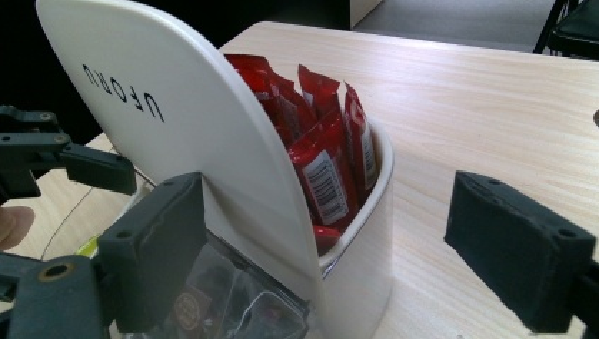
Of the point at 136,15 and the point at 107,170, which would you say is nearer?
the point at 136,15

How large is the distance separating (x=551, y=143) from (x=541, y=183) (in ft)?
0.154

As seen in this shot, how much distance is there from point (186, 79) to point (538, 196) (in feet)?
0.884

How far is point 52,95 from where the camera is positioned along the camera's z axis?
0.664 meters

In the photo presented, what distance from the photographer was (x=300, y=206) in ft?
0.238

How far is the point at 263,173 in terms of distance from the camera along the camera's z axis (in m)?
0.073

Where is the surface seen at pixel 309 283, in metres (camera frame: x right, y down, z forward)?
(0.003, 0.034, 0.093)

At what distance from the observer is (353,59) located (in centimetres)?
42.3

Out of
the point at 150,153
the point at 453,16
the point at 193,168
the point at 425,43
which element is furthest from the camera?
the point at 453,16

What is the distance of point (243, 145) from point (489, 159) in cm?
26.6

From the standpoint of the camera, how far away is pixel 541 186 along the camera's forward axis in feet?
0.792

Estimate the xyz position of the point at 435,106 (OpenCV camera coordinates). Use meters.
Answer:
(0.144, -0.067, 0.327)

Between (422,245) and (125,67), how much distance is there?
22.0 centimetres

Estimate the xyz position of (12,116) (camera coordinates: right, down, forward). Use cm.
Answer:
(-15.6, -2.9, 16.7)

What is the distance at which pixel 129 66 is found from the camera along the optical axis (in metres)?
0.092

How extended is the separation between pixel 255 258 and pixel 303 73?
0.261 feet

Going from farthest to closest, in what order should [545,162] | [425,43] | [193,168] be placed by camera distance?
[425,43]
[545,162]
[193,168]

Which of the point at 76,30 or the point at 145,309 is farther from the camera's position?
the point at 76,30

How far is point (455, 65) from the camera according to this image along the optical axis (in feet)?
1.192

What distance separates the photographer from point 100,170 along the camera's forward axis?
0.543 feet

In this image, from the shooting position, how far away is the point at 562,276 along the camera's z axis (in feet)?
0.198

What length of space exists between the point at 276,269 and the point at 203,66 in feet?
0.231
